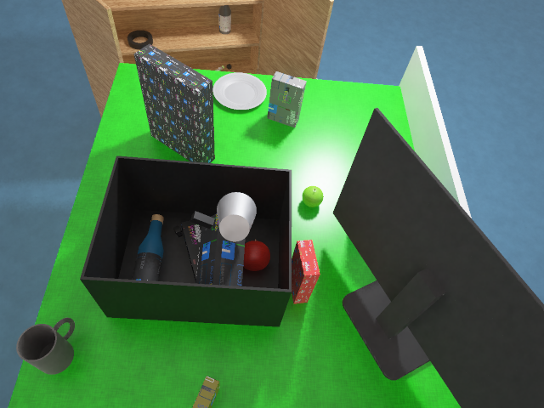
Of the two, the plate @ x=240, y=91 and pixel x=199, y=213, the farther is the plate @ x=240, y=91.
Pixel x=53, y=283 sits 1.012m from the camera.
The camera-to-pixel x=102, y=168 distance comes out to 1.207m.
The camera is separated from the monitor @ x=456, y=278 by 0.751m.
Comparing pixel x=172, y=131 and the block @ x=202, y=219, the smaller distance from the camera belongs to the block @ x=202, y=219.
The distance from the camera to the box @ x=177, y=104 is 1.082m.
